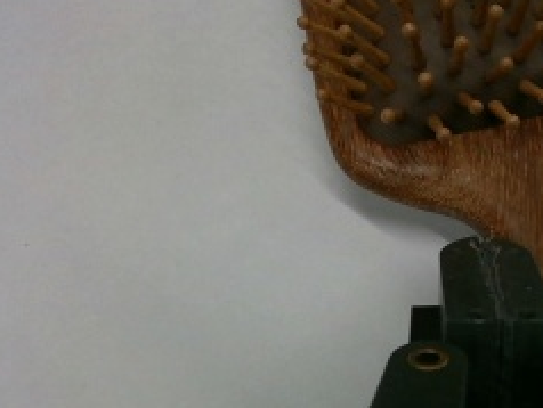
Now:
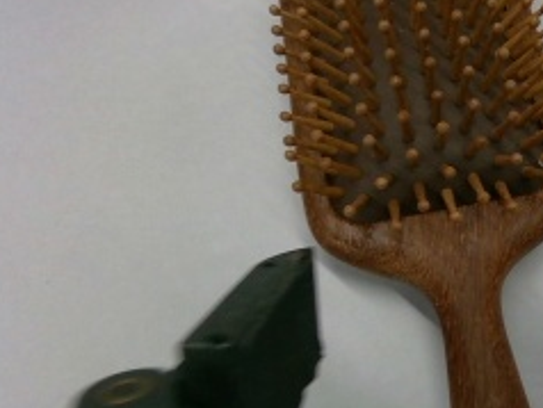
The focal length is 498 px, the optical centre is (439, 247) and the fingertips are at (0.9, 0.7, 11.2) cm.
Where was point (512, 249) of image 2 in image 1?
out of view
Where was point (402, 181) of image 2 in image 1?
[442, 93]
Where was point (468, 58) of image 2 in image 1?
out of view
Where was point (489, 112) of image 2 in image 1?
[537, 18]
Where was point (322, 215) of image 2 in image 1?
[349, 137]
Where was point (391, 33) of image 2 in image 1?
out of view
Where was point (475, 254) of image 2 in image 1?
[532, 173]
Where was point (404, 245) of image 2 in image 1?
[448, 167]
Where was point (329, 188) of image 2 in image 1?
[357, 102]
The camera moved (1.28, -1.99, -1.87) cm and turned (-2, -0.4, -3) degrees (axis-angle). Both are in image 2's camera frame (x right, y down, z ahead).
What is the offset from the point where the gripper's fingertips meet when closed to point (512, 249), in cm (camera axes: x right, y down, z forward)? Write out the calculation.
In image 1: out of view, so can't triangulate
Depth: about 12.4 cm
Right of the camera = (x - centre x) * depth / focal length = (512 - 439) * 12.4 / 498 = 1.8 cm
Down from the camera = (y - centre y) * depth / focal length = (249 - 247) * 12.4 / 498 = 0.0 cm
From the fingertips = (right, down, depth) - fingertips = (1.8, 0.0, 12.4) - (0.9, 0.7, 11.2) = (0.9, -0.7, 1.2) cm
Between the fingers? maybe
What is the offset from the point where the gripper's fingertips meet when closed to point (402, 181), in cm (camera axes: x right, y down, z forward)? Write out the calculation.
In image 1: (442, 93)
Lens distortion: small
Corrected for the turn = (442, 93) rotated by (2, 0.4, 3) degrees = (454, 74)
Shift in y = 74 - 181 = -107 px
Pixels from centre = 74 - 247 = -173 px
Depth = (focal length * move down - pixels from centre * move ahead) / shift = (498 * (-1.99) - (-173) * (-1.87)) / (-107) = (-991.02 - 323.51) / (-107) = -1314.53 / (-107) = 12.3 cm
Right of the camera = (x - centre x) * depth / focal length = (402 - 439) * 12.3 / 498 = -0.9 cm
Down from the camera = (y - centre y) * depth / focal length = (181 - 247) * 12.3 / 498 = -1.6 cm
From the fingertips = (right, down, depth) - fingertips = (-0.9, -1.6, 12.3) - (0.9, 0.7, 11.2) = (-1.8, -2.3, 1.1) cm
Between the fingers? no
